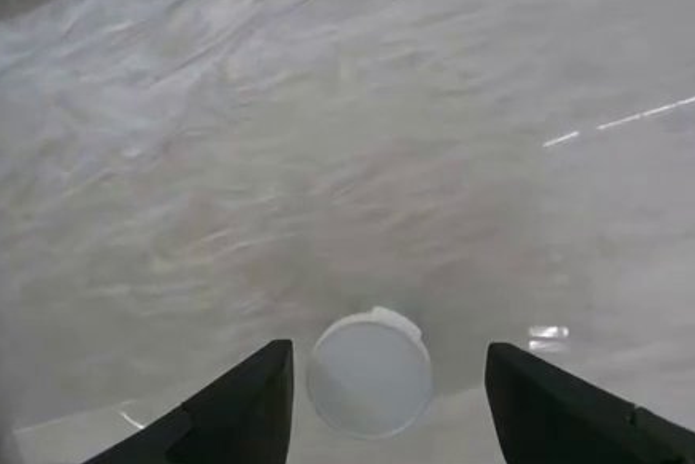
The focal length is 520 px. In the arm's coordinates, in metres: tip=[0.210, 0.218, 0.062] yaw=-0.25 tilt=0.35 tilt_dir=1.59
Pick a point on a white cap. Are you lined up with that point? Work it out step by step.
White cap: at (370, 373)
Where the gripper would land: (393, 362)
Error right in the image ≈ -0.005 m
Error up in the image ≈ -0.002 m
Image right, in the arm's axes = (cos(yaw), sin(yaw)) = (cos(-0.25), sin(-0.25)) = (0.969, -0.247)
Image up, in the arm's axes = (-sin(yaw), cos(yaw)) = (0.247, 0.969)
Move = error right * image right + error up * image up = -0.005 * (0.969, -0.247) + (-0.002) * (0.247, 0.969) = (-0.005, -0.001) m
Target = tip + move = (0.210, 0.218) + (-0.005, -0.001) = (0.205, 0.217) m
Length of the move = sqrt((-0.005)^2 + (-0.001)^2) = 0.005 m
Lined up (within 0.02 m)? 0.005 < 0.02, so yes
